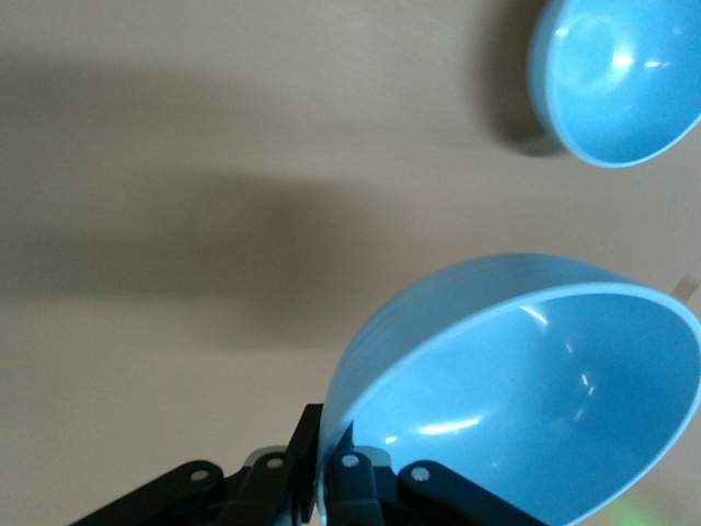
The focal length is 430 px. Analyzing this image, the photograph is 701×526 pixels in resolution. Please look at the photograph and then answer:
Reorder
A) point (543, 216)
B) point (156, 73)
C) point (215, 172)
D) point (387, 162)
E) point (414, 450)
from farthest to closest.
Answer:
point (543, 216) → point (387, 162) → point (215, 172) → point (156, 73) → point (414, 450)

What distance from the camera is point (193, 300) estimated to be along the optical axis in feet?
0.998

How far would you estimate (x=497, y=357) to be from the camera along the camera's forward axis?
15.9 centimetres

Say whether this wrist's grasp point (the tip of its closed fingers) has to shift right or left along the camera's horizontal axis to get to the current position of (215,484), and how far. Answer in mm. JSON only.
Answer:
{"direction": "left", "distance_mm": 25}

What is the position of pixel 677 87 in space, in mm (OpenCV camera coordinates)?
(217, -121, 282)

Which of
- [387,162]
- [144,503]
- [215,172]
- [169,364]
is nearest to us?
[144,503]

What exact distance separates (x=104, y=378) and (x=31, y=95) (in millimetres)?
195

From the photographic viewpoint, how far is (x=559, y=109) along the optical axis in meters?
0.292

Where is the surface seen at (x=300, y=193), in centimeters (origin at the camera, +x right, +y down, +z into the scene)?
(-3.6, -5.1, 29.0)

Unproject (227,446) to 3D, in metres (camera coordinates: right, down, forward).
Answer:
(-0.111, 0.157, 0.371)

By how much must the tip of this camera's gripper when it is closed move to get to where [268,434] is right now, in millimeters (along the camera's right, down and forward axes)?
(-65, 86, 212)

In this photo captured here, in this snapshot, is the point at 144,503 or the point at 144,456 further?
the point at 144,456

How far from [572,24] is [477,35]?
6.4 cm

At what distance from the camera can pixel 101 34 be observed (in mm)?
225

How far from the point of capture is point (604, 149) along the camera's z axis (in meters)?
0.289

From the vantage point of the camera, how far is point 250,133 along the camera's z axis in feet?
0.871

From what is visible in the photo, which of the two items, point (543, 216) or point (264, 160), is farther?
point (543, 216)

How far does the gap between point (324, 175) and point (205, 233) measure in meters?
0.090

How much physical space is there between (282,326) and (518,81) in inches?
9.76

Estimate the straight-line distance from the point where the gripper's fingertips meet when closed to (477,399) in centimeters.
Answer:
6.0

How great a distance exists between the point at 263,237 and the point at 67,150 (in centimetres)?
12.5

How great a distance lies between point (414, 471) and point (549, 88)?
0.248 m

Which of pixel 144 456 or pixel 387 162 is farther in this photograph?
pixel 144 456

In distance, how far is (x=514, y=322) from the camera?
0.154 m

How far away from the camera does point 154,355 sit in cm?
31.5

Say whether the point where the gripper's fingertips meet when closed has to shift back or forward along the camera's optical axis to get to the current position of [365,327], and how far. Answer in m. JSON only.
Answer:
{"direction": "back", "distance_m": 0.035}

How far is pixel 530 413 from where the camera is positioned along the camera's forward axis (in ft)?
0.533
